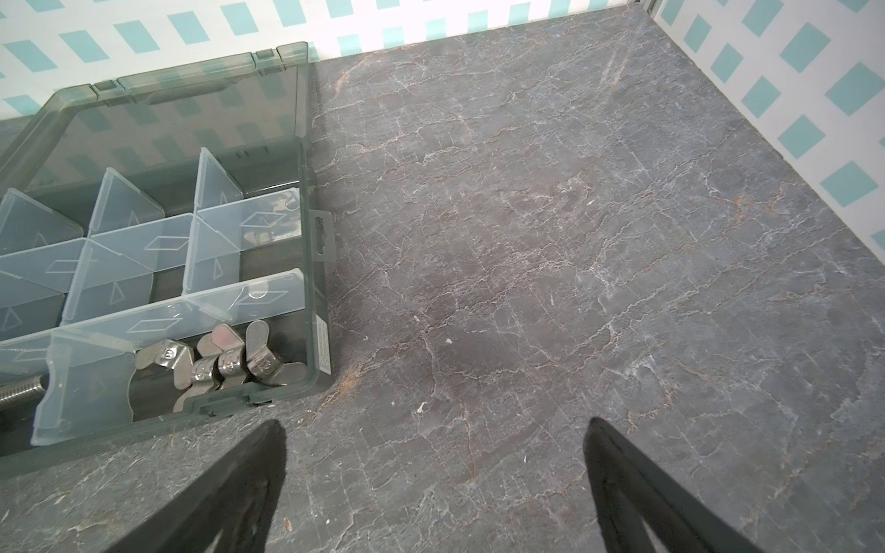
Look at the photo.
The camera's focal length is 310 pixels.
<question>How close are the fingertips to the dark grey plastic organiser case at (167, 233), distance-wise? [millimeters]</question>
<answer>about 249 mm</answer>
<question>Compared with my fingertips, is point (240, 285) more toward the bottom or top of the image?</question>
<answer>top</answer>
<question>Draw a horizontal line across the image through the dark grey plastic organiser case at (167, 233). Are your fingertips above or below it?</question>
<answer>below</answer>
